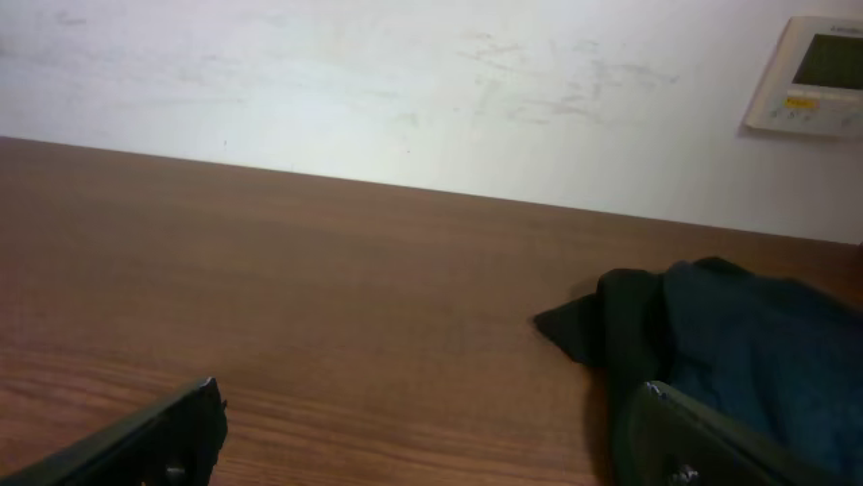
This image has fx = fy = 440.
How far does the hand have to reach forward to get level with the dark garment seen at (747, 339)? Reply in plain English.
About 17.6 cm.
Could you tell me how far to the left or right the dark garment is from the fingers? Reply in plain English.
Something like 22.2 cm to the right.
